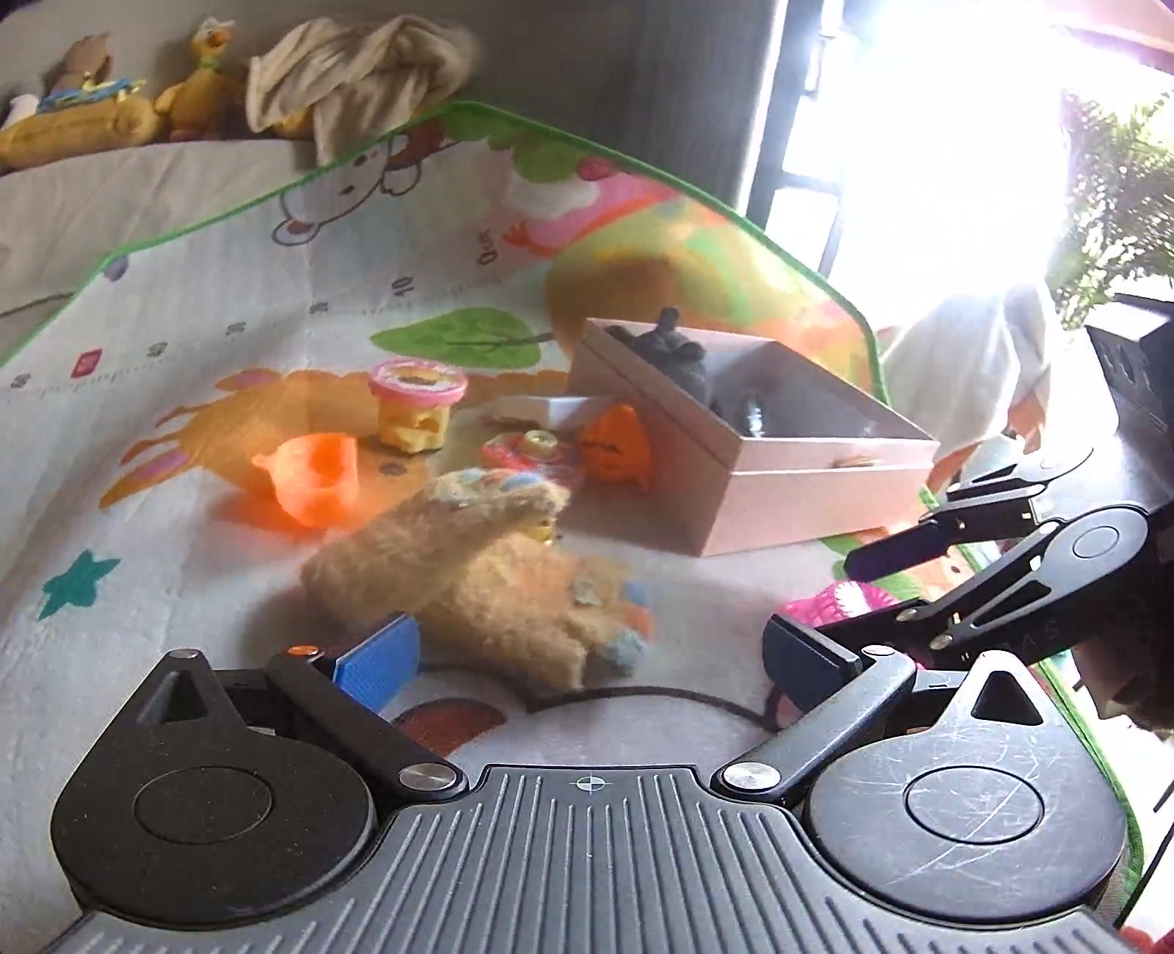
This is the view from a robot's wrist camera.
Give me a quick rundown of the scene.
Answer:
A black two-jaw gripper faces a cartoon-printed mat holding a fuzzy tan item, some orange plastic toys, a pink-topped yellow toy and an open pink box with dark items inside. Another black robot gripper reaches in from the right. Plush toys and a beige cloth sit at the back left, and bright daylight comes in at the upper right.
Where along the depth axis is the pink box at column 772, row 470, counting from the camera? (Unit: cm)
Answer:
25.9 cm
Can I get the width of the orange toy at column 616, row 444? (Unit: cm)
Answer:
4.0 cm
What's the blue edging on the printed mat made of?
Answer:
The mat's edging is green, not blue, and I can't tell what it's made of.
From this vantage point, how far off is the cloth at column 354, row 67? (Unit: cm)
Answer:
66.9 cm
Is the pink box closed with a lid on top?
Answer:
No, it's open.
